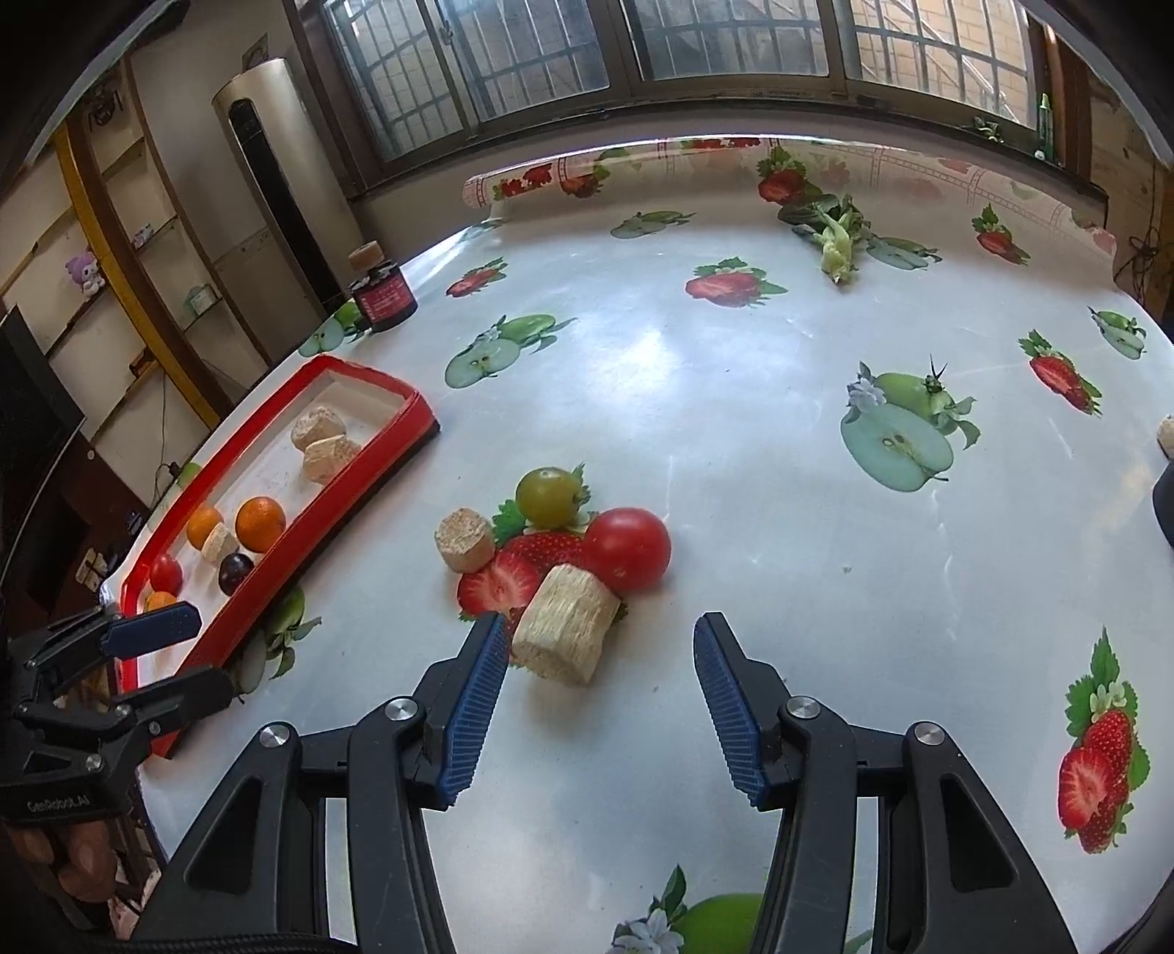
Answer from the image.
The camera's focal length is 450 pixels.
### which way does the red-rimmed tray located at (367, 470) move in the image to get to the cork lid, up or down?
up

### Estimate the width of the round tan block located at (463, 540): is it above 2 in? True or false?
false

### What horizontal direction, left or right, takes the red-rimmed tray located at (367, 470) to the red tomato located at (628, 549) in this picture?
right

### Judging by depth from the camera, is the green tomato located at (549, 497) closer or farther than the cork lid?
closer

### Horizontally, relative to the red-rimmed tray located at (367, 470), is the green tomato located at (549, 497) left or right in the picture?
right

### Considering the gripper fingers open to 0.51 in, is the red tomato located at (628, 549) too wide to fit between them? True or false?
true

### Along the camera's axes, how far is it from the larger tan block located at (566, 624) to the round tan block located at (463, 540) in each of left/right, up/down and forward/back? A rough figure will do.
left 2 in, up 1 in and forward 2 in

